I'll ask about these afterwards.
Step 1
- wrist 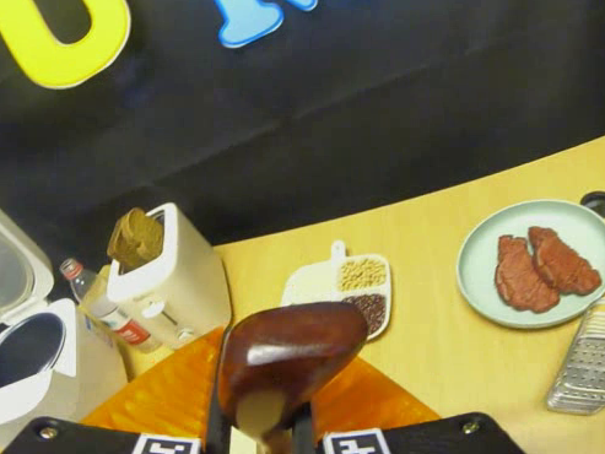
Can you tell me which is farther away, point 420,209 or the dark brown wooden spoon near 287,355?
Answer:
Point 420,209
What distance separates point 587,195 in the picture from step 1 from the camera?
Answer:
18.0 in
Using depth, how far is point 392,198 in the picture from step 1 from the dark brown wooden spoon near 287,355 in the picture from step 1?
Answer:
27.9 in
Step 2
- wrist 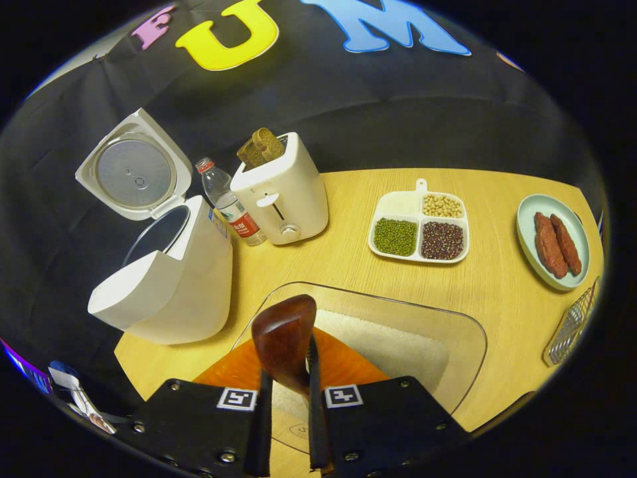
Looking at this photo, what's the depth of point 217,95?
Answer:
16.9 in
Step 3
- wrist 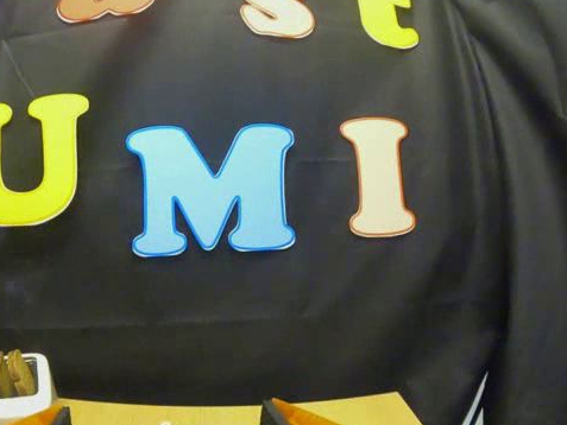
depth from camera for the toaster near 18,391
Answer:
16.8 in
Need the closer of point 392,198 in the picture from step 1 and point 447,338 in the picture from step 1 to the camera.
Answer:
Point 447,338 in the picture from step 1
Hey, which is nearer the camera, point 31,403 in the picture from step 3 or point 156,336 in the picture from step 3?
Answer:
Point 31,403 in the picture from step 3
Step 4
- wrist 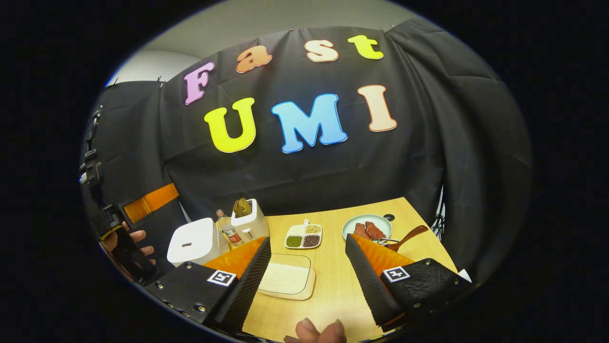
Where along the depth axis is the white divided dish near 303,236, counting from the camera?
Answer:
23.7 in
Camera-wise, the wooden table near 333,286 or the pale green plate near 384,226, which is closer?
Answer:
The wooden table
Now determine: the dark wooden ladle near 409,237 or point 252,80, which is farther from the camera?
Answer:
Point 252,80
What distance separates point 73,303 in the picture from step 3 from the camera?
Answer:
27.3 in
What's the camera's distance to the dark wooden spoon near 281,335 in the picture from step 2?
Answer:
3.2 in
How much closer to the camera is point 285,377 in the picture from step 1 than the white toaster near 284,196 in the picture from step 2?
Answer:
8.7 in
